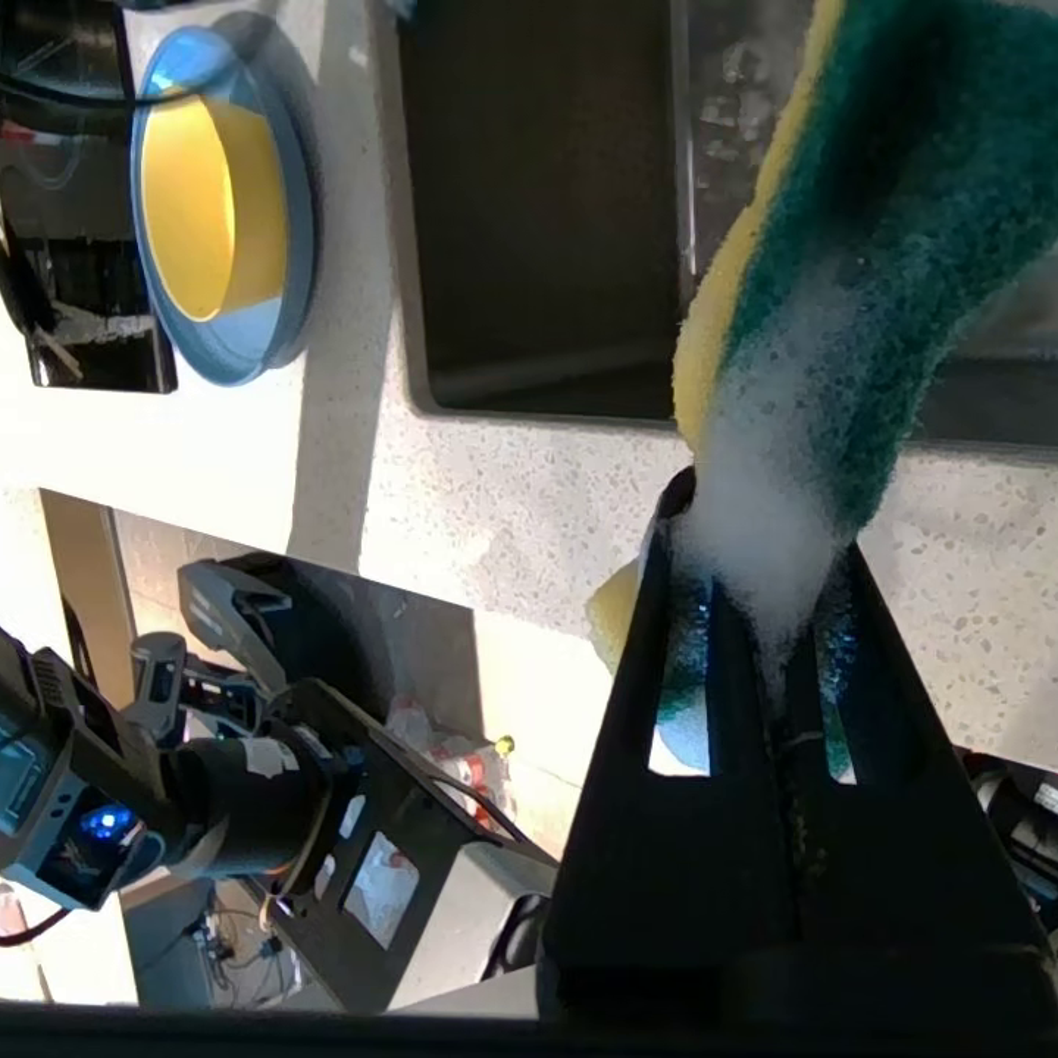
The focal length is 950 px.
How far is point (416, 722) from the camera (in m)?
2.05
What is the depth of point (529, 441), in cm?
44.4
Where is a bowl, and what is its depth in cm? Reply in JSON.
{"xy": [199, 269], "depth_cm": 55.7}
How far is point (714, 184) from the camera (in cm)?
57.2
